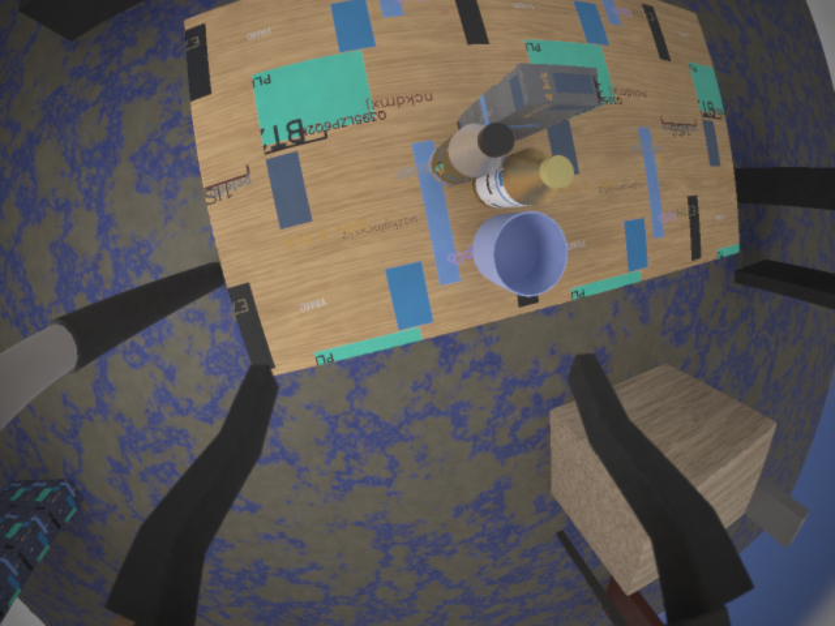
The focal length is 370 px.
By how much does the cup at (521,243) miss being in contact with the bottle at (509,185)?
0.7 cm
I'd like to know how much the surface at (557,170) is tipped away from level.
0°
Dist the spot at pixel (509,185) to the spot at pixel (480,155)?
5.6 cm
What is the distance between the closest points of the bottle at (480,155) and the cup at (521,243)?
5.7 cm
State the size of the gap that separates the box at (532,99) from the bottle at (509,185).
2.9 cm
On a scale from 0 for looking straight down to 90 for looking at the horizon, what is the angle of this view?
17°
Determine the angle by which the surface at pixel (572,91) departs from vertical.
90°
